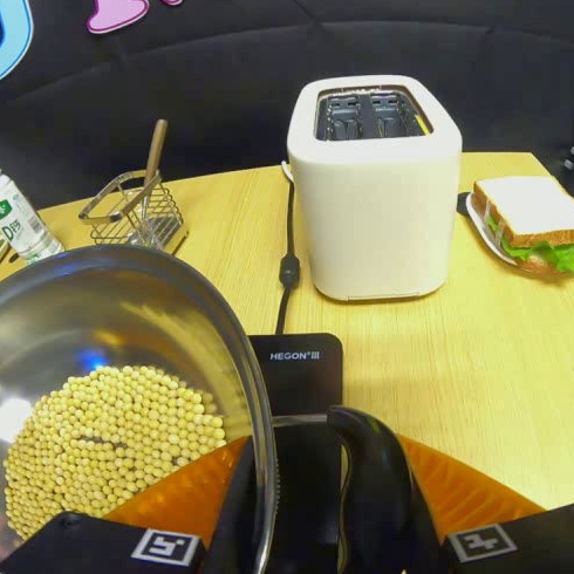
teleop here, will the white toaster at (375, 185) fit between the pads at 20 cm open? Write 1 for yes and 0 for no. 1
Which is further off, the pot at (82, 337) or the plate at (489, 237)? plate
